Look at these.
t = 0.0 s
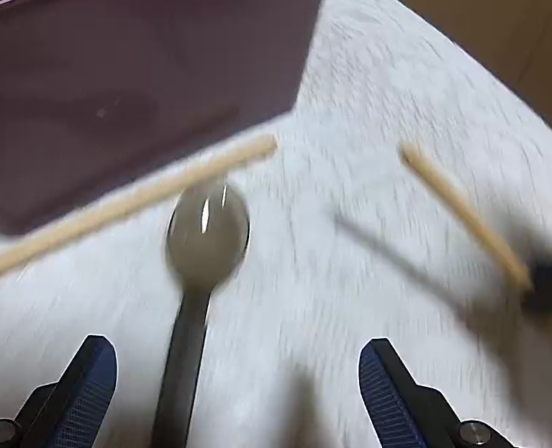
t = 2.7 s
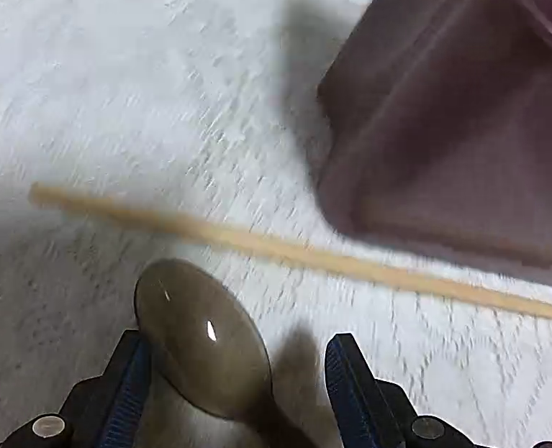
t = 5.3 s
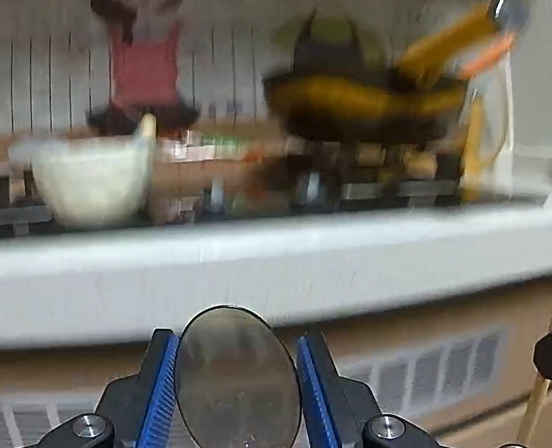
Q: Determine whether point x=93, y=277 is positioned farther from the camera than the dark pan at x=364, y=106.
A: nope
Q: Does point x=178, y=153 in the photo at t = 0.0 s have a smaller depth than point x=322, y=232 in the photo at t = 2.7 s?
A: nope
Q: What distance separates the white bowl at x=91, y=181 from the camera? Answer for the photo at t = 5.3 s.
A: ~33.3 centimeters
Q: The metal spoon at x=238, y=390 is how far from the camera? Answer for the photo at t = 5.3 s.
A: ~12.3 centimeters
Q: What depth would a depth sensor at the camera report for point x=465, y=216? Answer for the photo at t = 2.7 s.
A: ~12.3 centimeters
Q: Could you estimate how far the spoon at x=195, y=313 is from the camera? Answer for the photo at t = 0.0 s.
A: ~16.2 centimeters
